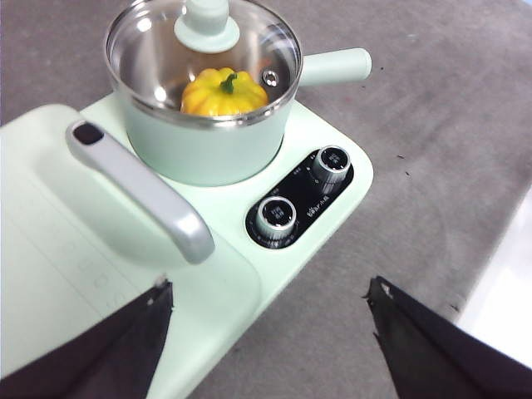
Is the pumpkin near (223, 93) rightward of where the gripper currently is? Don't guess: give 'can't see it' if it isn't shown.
No.
